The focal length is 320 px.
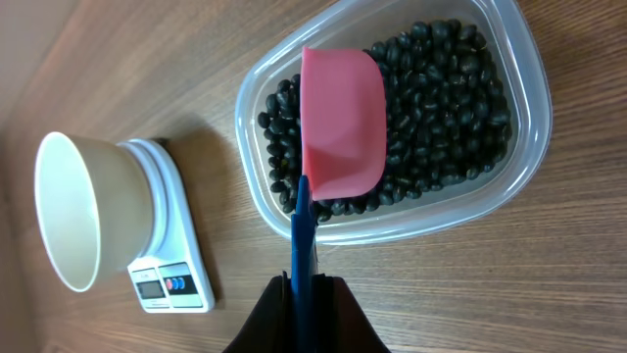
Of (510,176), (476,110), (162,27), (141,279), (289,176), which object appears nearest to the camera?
(510,176)

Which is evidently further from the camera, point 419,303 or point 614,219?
point 419,303

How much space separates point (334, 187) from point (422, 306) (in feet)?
0.48

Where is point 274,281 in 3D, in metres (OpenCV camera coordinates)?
(-0.010, 0.028, 0.085)

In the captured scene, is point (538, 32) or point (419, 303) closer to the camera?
point (538, 32)

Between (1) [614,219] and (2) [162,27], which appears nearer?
(1) [614,219]

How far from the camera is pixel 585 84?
6.41 inches

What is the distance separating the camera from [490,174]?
159 millimetres

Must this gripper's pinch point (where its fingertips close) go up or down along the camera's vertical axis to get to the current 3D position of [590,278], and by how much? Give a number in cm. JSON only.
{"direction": "down", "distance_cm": 2.1}

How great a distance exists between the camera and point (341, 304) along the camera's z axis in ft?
0.24

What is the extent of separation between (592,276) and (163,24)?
17.33 inches

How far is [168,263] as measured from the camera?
0.37 meters

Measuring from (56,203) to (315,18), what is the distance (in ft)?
1.30

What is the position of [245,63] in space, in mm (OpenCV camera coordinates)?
(-61, -106, 297)

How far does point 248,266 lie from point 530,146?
0.27 m

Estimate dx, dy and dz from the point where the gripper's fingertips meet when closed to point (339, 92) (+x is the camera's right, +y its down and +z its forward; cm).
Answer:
(1.2, -6.9, 3.5)

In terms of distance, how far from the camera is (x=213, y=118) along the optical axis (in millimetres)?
331

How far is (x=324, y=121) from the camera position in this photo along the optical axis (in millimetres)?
128

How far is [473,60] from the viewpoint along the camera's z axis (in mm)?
157

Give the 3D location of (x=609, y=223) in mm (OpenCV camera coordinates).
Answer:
(155, 24, 163)

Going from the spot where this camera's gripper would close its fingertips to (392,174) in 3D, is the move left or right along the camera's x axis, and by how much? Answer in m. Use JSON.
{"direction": "right", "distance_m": 0.048}

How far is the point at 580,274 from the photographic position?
17.2cm

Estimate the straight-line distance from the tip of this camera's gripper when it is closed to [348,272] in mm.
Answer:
171

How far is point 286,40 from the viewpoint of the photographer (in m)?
0.18

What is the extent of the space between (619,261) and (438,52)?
14.3 cm

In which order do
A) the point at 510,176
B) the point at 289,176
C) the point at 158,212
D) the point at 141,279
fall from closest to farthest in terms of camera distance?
1. the point at 510,176
2. the point at 289,176
3. the point at 158,212
4. the point at 141,279
